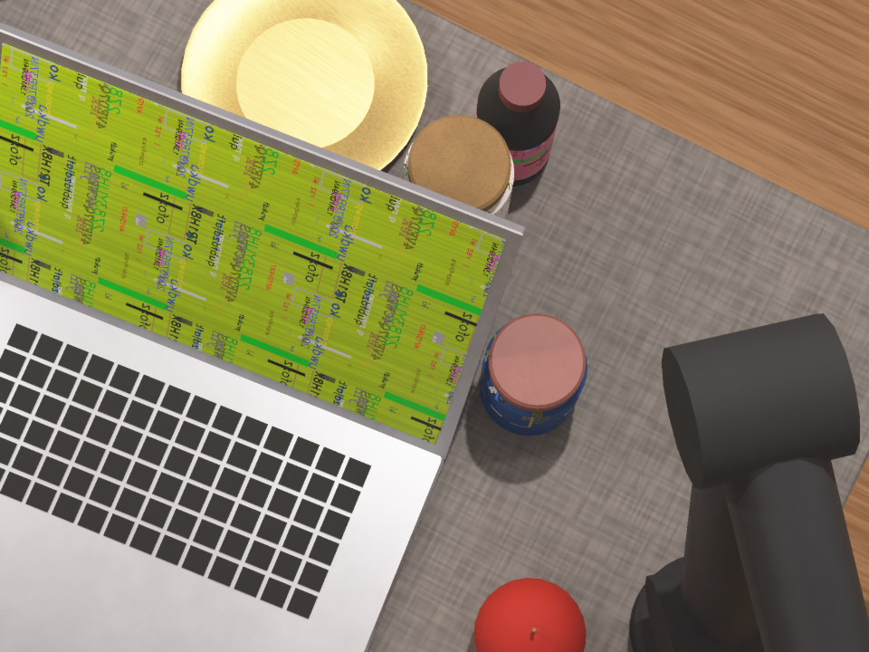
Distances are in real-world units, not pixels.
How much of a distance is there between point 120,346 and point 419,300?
0.232 m

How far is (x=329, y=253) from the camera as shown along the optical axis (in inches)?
50.26

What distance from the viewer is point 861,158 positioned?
2.179 m

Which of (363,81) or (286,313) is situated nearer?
(286,313)

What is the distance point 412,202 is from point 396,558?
0.866ft

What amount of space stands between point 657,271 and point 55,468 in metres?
0.436

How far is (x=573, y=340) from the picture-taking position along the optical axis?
1.303 metres

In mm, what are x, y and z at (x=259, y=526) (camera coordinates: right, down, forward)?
(-118, 135, 1358)

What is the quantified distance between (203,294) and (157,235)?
52 mm

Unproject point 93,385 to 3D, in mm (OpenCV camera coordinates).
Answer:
(-232, 40, 1376)

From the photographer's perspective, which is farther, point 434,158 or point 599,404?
point 599,404

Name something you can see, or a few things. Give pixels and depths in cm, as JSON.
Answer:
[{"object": "plate", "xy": [313, 71], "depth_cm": 143.8}, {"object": "laptop", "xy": [215, 368], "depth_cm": 138.1}]

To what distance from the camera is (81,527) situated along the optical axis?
1.356 meters

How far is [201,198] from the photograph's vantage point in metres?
1.280

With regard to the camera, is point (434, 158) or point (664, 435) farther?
point (664, 435)

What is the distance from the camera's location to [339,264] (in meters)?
1.281

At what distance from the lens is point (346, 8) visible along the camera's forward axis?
4.732 feet

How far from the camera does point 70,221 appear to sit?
1331 mm
